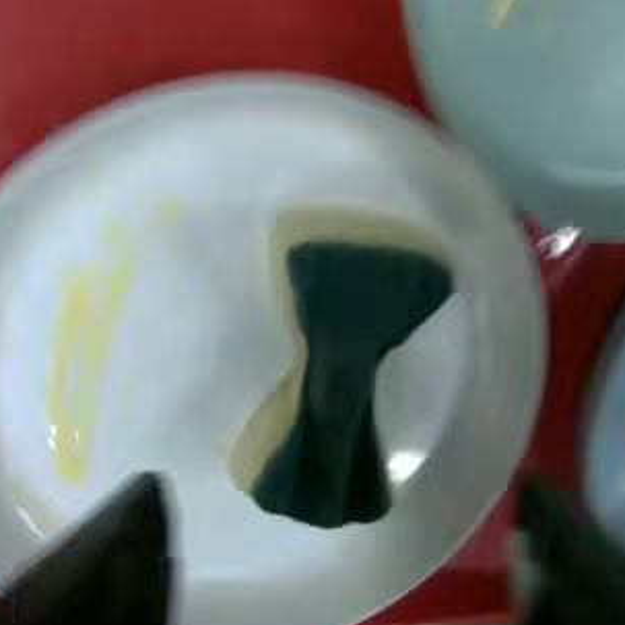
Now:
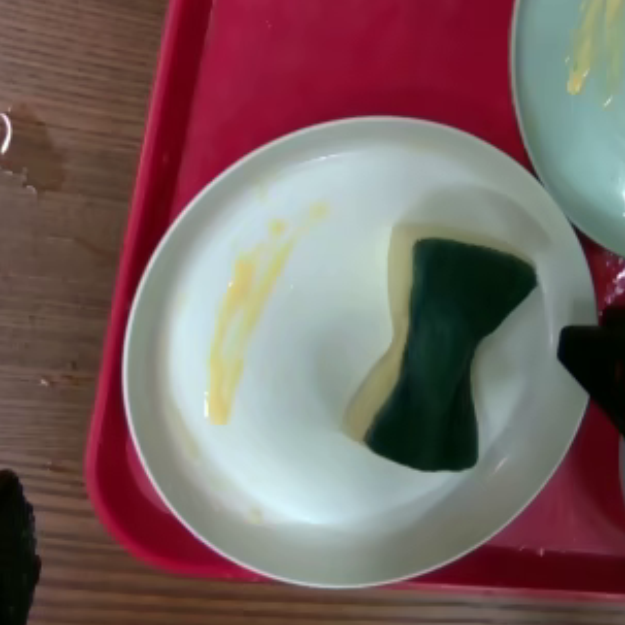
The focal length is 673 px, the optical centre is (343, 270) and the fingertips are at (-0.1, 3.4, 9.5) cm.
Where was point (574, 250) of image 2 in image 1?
[505, 233]
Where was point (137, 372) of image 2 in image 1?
out of view
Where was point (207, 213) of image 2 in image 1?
[13, 224]
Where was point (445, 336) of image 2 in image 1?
[342, 365]
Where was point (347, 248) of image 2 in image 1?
[213, 249]
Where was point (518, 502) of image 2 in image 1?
[448, 545]
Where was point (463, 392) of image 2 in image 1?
[367, 430]
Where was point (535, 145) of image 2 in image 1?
[446, 90]
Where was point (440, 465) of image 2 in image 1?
[345, 519]
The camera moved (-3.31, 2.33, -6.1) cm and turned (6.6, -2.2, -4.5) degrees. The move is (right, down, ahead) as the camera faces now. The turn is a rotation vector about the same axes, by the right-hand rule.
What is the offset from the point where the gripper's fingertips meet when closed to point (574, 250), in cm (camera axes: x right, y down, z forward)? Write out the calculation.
In image 1: (505, 233)
Lens distortion: small
With the camera's turn undone = (505, 233) rotated by (-6.6, 2.2, 4.5) degrees = (532, 325)
Shift in y = 325 - 250 = 75 px
Pixels from centre = 325 - 270 = 55 px
Depth = (focal length · move down - pixels from centre · move ahead) / shift = (673 · 2.33 - 55 · (-6.1)) / 75 = (1568.09 - (-335.5)) / 75 = 1903.59 / 75 = 25.4 cm
Right of the camera = (x - centre x) · depth / focal length = (574 - 343) · 25.4 / 673 = 8.7 cm
Down from the camera = (y - centre y) · depth / focal length = (250 - 270) · 25.4 / 673 = -0.8 cm
Offset = (right, down, depth) - fingertips = (8.7, -0.8, 25.4) - (-0.1, 3.4, 9.5) = (8.8, -4.2, 15.9) cm
Between the fingers? no
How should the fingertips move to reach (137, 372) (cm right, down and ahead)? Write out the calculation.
In image 1: out of view, so can't triangulate
Depth ≈ 24.3 cm
Right of the camera = (x - centre x) · depth / focal length = (137 - 343) · 24.3 / 673 = -7.4 cm
Down from the camera = (y - centre y) · depth / focal length = (372 - 270) · 24.3 / 673 = 3.7 cm
Offset = (right, down, depth) - fingertips = (-7.4, 3.7, 24.3) - (-0.1, 3.4, 9.5) = (-7.3, 0.3, 14.8) cm
Between the fingers? no
